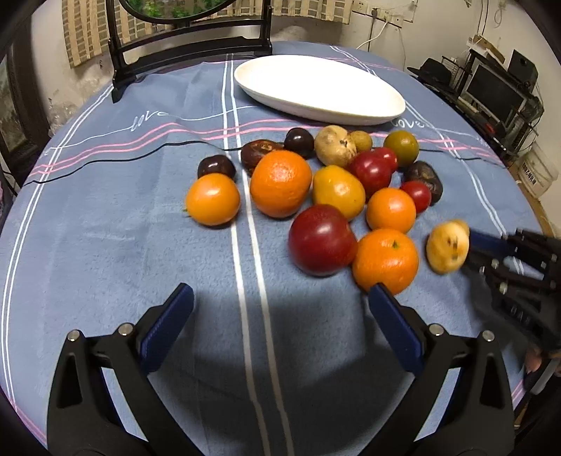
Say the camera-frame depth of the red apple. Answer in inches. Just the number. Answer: 4.5
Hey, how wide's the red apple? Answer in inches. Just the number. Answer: 1.5
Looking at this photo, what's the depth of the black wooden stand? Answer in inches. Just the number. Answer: 13.1
